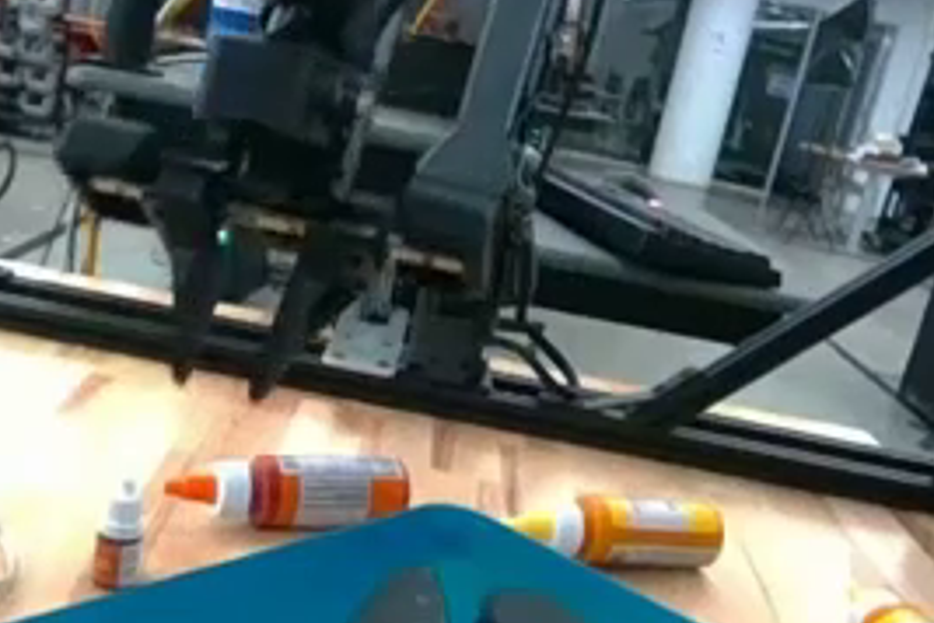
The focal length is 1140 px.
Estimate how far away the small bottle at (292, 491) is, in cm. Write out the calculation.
Physical size ≈ 13.0 cm
Opposite edges: (166, 491), (407, 491)
Size in the image = 407 - 166 = 241 px
Distance = focal length × physical size / size in the image = 1140 × 13.0 / 241 = 61.5 cm
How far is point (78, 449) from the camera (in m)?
0.68
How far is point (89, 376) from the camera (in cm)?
78.9
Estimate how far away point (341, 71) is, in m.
0.45
